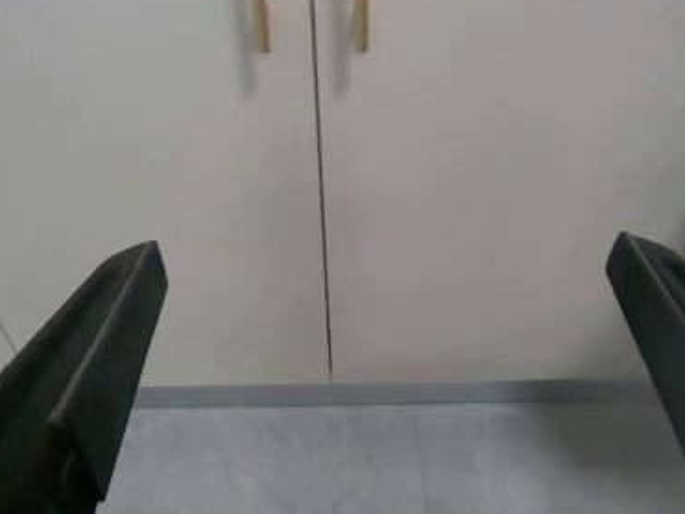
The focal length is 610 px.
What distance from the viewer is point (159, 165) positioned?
588 millimetres

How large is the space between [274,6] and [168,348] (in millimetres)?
440

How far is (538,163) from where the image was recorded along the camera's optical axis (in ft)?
1.978

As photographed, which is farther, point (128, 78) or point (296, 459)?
point (296, 459)

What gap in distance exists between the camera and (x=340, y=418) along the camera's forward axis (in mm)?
892

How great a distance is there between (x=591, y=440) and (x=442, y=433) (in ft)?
0.723

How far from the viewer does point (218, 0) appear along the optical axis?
49.5 centimetres

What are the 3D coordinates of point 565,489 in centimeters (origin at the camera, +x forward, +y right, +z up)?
(80.5, 31.1, -32.2)

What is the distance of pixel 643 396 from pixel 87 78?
87.0 cm

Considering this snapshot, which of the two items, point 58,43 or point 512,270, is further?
point 512,270

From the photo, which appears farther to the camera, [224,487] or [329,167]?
[224,487]

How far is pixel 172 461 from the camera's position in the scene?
33.10 inches

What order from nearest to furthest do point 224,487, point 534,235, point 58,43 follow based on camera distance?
point 58,43 → point 534,235 → point 224,487

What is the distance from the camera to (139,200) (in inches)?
24.10

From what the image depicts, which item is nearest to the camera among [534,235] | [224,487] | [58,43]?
[58,43]

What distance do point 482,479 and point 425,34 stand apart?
60.0 centimetres

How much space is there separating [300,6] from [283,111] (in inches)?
3.76

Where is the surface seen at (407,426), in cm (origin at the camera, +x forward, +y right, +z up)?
(88.3, 9.8, -25.4)

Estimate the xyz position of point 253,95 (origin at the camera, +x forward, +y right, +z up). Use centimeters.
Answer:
(54.8, -8.0, 14.7)

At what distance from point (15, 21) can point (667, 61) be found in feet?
1.864

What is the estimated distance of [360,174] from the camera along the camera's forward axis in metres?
0.606

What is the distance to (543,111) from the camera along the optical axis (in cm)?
56.9

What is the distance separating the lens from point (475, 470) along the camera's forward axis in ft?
2.716
